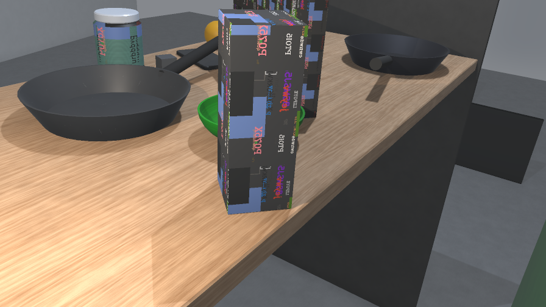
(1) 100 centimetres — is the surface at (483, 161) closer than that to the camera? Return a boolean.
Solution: false
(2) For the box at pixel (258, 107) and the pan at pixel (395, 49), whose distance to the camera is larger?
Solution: the pan
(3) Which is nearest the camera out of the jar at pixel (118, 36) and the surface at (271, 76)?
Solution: the surface at (271, 76)
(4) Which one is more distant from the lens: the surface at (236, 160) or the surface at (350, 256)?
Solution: the surface at (350, 256)
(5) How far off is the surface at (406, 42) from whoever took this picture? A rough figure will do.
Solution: 114 centimetres
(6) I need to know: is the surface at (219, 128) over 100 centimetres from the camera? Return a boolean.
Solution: false
